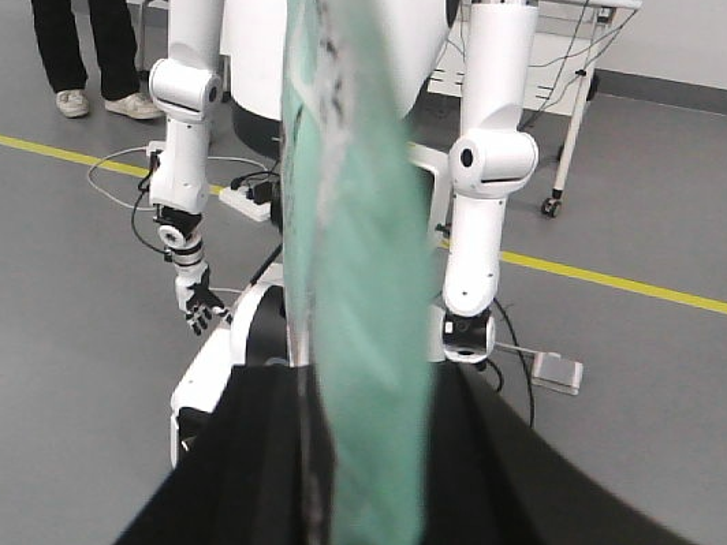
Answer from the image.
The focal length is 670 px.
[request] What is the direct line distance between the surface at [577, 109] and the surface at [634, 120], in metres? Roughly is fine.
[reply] 1.1
